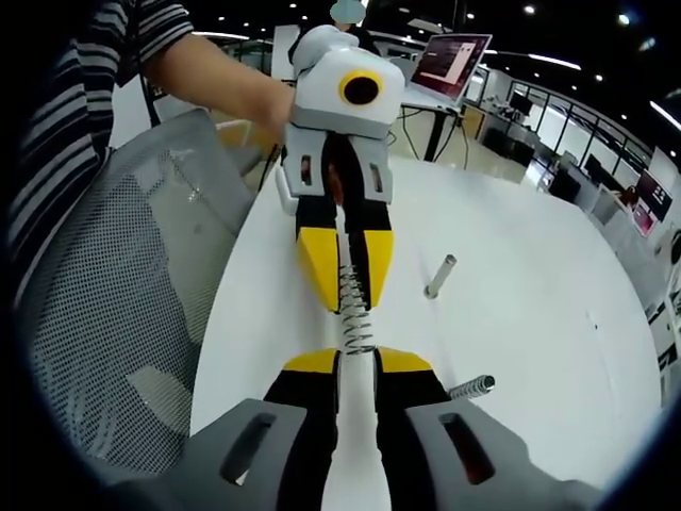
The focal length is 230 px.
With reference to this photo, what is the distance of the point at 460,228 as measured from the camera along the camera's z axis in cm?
33.1

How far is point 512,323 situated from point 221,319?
0.323 m

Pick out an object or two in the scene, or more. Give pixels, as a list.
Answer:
- laptop (452, 59)
- mesh chair (117, 309)

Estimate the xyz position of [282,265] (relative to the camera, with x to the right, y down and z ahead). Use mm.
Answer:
(-75, 14, 245)

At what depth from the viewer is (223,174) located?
0.276 meters

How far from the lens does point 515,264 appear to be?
0.939 feet

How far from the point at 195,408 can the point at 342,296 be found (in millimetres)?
166

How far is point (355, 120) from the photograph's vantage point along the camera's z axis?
143mm

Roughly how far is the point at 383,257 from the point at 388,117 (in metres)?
0.102

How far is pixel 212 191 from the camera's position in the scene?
258 mm

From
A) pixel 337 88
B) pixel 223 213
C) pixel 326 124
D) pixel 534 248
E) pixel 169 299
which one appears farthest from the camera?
pixel 534 248

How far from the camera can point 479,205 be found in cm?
39.5

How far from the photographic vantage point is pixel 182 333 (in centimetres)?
17.7

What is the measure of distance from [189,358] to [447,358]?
260mm

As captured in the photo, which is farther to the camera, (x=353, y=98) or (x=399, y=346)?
(x=399, y=346)

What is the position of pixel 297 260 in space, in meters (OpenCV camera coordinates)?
(-0.059, 0.008, 0.253)

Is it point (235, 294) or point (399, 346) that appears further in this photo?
point (235, 294)

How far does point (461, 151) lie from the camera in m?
3.142
